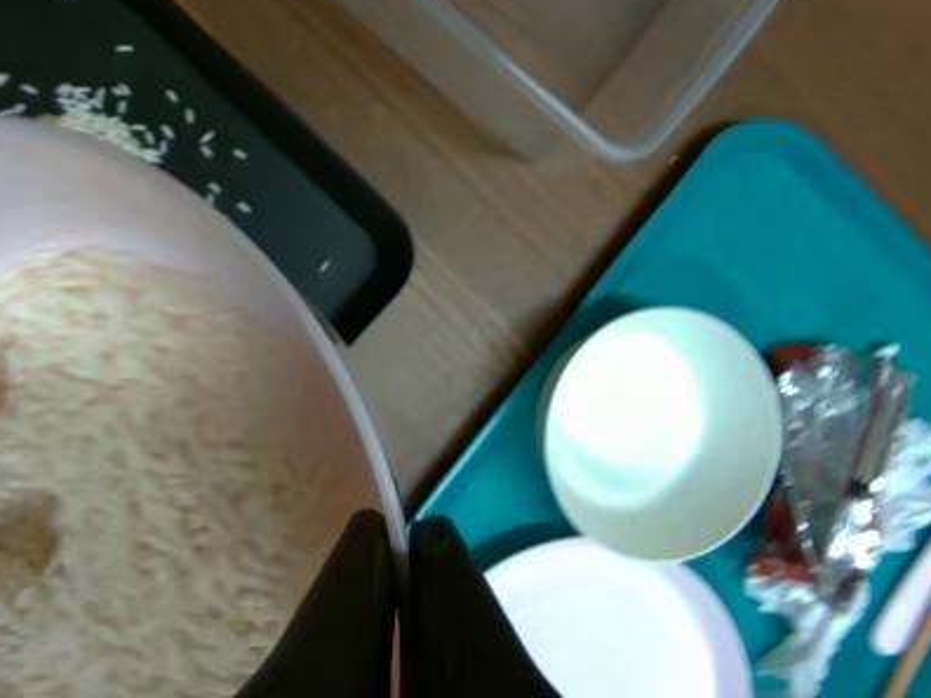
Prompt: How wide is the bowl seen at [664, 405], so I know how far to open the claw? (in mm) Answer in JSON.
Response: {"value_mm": 112}

